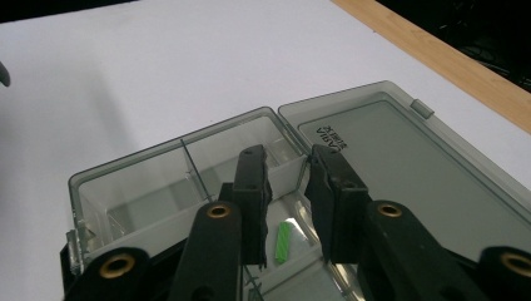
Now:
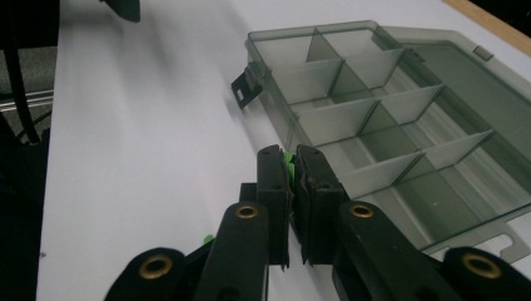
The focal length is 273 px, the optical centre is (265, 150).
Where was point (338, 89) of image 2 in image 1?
hidden
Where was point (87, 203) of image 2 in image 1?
out of view
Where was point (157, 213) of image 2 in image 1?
out of view
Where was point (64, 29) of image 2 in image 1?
out of view
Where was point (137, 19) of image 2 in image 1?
moved
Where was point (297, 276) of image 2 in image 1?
out of view
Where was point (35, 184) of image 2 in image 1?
out of view
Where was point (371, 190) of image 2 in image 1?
out of view
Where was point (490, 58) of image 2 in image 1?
[429, 116]
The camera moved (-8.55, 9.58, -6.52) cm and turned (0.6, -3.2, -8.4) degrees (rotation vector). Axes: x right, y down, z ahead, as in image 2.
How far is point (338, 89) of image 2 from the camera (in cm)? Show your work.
Same point in image 1: hidden, so can't triangulate
Depth ≈ 23.0 cm
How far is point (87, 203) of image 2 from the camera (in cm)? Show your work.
Same point in image 1: out of view, so can't triangulate
Depth ≈ 17.0 cm
